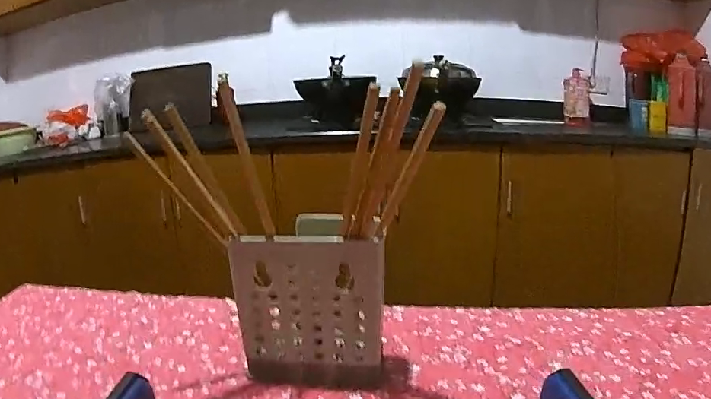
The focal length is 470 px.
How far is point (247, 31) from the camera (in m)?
1.918
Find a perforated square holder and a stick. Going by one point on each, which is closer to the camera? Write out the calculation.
Perforated square holder: pixel (310, 296), depth ≈ 39.1 cm
Stick: pixel (247, 158), depth ≈ 34.1 cm
Comparison: 34.1 < 39.1
Closer to the camera: stick
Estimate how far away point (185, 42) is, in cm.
194.4
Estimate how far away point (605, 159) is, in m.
1.445
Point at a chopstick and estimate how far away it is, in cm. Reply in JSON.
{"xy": [361, 158], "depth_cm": 31.7}
